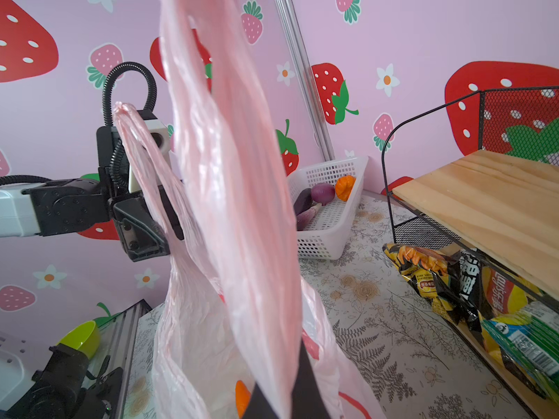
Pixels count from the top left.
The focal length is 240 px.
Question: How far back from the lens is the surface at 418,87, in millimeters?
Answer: 459 mm

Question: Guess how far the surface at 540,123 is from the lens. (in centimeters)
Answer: 32.7 cm

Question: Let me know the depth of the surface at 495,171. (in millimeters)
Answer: 298 mm

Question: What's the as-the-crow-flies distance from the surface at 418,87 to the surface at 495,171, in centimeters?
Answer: 24.5 cm

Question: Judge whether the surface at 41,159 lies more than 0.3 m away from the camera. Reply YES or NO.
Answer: YES

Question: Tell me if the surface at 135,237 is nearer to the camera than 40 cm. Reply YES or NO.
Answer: YES

